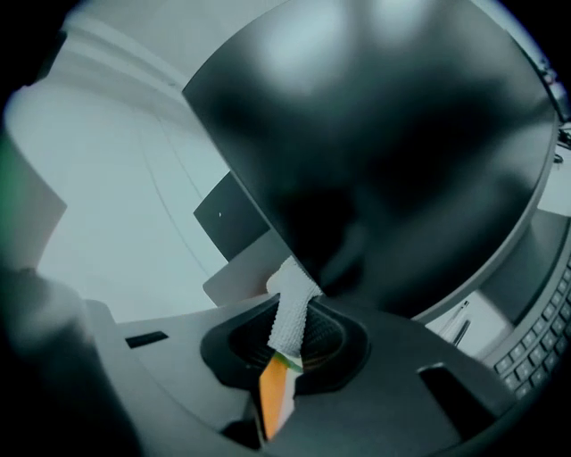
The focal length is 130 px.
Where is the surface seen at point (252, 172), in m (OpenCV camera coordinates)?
(-0.022, -0.034, 0.080)

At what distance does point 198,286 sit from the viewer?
52.2 centimetres

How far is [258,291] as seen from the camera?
0.832ft

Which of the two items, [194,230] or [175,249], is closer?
[175,249]

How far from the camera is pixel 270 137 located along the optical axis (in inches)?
2.82

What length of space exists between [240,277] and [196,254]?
51.5cm

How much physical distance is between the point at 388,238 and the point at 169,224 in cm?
82.8

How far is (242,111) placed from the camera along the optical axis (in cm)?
7.2

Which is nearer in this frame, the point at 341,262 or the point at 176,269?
the point at 341,262

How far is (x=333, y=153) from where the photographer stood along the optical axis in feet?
0.21

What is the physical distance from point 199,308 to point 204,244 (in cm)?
35.7

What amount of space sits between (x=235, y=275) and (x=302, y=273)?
20.8 cm

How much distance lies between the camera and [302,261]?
88 millimetres

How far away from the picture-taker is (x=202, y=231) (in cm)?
73.1

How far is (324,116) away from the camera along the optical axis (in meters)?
0.06

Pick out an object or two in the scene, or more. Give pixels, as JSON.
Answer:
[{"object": "white textured cloth", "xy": [291, 317]}]

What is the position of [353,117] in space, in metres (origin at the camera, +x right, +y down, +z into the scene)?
(0.035, -0.059, 0.056)

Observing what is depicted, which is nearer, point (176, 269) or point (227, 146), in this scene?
point (227, 146)
